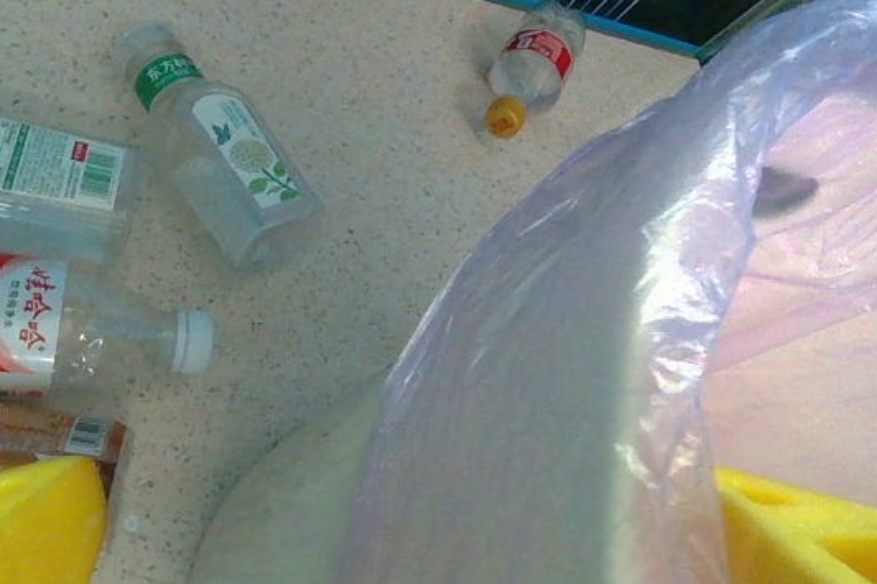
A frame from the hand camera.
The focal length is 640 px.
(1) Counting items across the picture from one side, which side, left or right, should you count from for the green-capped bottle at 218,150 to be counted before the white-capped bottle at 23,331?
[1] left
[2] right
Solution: 2
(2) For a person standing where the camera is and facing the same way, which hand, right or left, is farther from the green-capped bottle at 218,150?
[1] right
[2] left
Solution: 1
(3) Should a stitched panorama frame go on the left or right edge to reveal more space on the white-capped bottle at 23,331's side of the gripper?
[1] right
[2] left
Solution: 2
